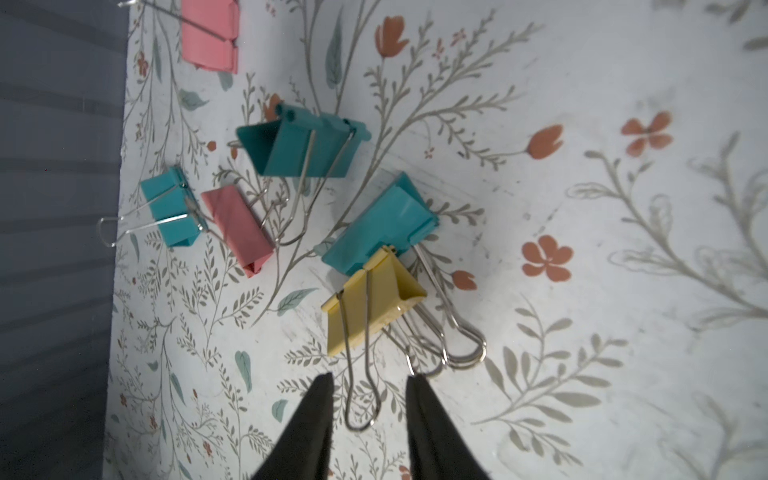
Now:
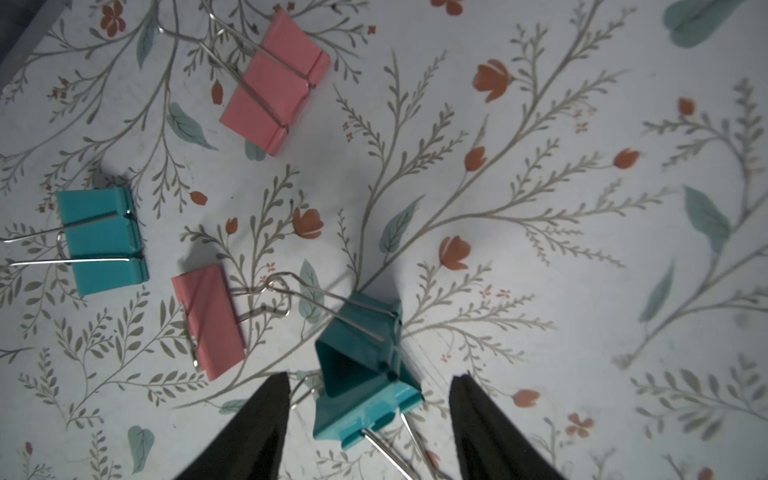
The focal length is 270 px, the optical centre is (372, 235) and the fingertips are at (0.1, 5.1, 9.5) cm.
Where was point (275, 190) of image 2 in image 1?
[247, 101]
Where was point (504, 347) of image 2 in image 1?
[489, 93]
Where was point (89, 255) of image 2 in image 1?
[166, 217]
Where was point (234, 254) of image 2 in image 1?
[243, 173]
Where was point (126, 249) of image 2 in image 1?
[186, 208]
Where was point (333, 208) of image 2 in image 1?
[284, 81]
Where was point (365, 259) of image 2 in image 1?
[322, 106]
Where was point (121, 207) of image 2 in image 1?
[176, 181]
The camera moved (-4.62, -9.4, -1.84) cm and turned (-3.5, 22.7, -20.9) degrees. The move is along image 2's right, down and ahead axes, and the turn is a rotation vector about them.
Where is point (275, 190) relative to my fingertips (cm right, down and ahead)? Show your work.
In image 1: (247, 101)
Lens distortion: small
Corrected for the turn = (247, 101) rotated by (3.5, -22.7, 20.9) degrees = (161, -35)
Shift in y = -35 - 190 = -225 px
Pixels from centre = -35 - 235 = -270 px
Depth = (focal length * move down - pixels from centre * move ahead) / shift = (270 * (-9.4) - (-270) * (-1.84)) / (-225) = (-2538 - 496.8) / (-225) = -3034.8 / (-225) = 13.5 cm
Right of the camera: about -4.8 cm
Down from the camera: about -2.1 cm
Offset = (right, down, depth) - fingertips = (-4.8, -2.1, 13.5) - (0.1, 5.1, 9.5) = (-4.9, -7.2, 4.0) cm
Between the fingers? no
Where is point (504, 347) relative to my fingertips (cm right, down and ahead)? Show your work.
In image 1: (489, 93)
Lens distortion: small
Corrected for the turn = (489, 93) rotated by (3.5, -22.7, 20.9) degrees = (420, 118)
Shift in y = 118 - 347 = -229 px
Pixels from centre = 118 - 235 = -117 px
Depth = (focal length * move down - pixels from centre * move ahead) / shift = (270 * (-9.4) - (-117) * (-1.84)) / (-229) = (-2538 - 215.28) / (-229) = -2753.28 / (-229) = 12.0 cm
Right of the camera: about 5.9 cm
Down from the camera: about 4.7 cm
Offset = (right, down, depth) - fingertips = (5.9, 4.7, 12.0) - (0.1, 5.1, 9.5) = (5.8, -0.4, 2.5) cm
Between the fingers? no
